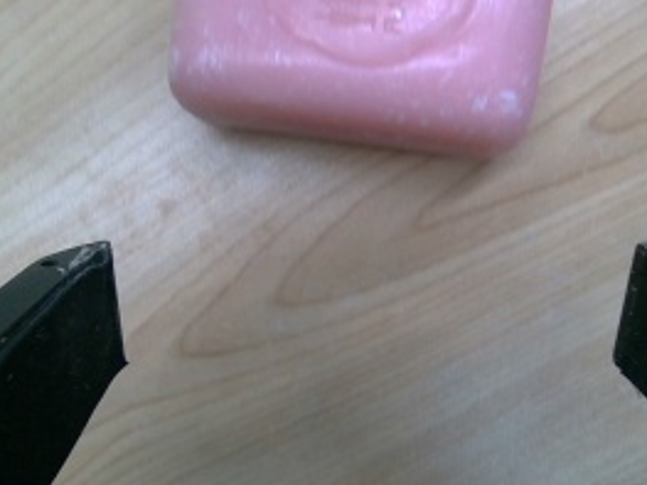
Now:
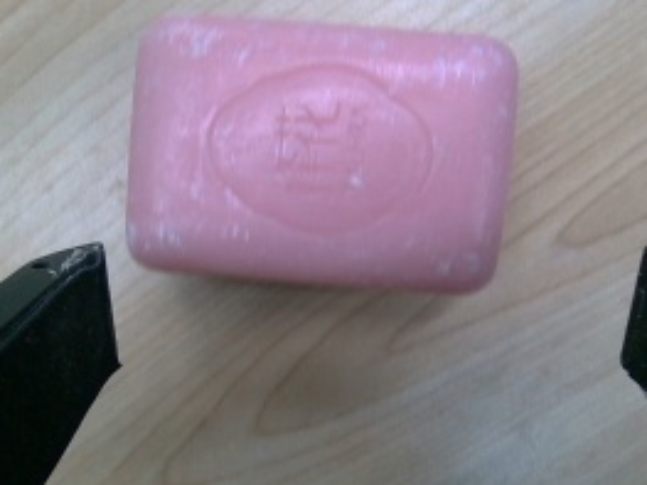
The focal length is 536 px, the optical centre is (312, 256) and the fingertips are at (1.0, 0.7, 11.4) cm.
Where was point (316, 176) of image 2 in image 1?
[359, 7]
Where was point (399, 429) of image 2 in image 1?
[421, 308]
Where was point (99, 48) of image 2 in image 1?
out of view
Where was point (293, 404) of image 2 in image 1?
[316, 277]
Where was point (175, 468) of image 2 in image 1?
[194, 336]
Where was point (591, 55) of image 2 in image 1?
out of view
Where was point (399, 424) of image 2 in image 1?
[421, 303]
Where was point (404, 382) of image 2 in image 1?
[429, 260]
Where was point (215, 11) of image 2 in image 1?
out of view
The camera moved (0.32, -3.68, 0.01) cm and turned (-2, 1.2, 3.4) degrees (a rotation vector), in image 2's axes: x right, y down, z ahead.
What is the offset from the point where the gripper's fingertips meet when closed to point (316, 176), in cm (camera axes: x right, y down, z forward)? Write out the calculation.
Match in image 1: (359, 7)
Lens distortion: small
Corrected for the turn = (359, 7) rotated by (2, -1.2, -3.4) degrees = (333, -18)
Shift in y = -18 - 176 = -194 px
Pixels from centre = -18 - 256 = -274 px
Depth = (focal length · move down - pixels from centre · move ahead) / shift = (536 · (-3.68) - (-274) · 0.01) / (-194) = (-1972.48 - (-2.74)) / (-194) = -1969.74 / (-194) = 10.2 cm
Right of the camera = (x - centre x) · depth / focal length = (316 - 312) · 10.2 / 536 = 0.1 cm
Down from the camera = (y - centre y) · depth / focal length = (176 - 256) · 10.2 / 536 = -1.5 cm
Offset = (right, down, depth) - fingertips = (0.1, -1.5, 10.2) - (1.0, 0.7, 11.4) = (-0.9, -2.2, -1.2) cm
Between the fingers? no
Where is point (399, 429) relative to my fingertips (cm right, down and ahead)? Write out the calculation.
Match in image 1: (421, 308)
Lens distortion: small
Corrected for the turn = (421, 308) rotated by (2, -1.2, -3.4) degrees = (411, 283)
Shift in y = 283 - 429 = -146 px
Pixels from centre = 283 - 256 = 27 px
Depth = (focal length · move down - pixels from centre · move ahead) / shift = (536 · (-3.68) - 27 · 0.01) / (-146) = (-1972.48 - 0.27) / (-146) = -1972.75 / (-146) = 13.5 cm
Right of the camera = (x - centre x) · depth / focal length = (399 - 312) · 13.5 / 536 = 2.2 cm
Down from the camera = (y - centre y) · depth / focal length = (429 - 256) · 13.5 / 536 = 4.4 cm
Offset = (right, down, depth) - fingertips = (2.2, 4.4, 13.5) - (1.0, 0.7, 11.4) = (1.2, 3.7, 2.1) cm
Between the fingers? no
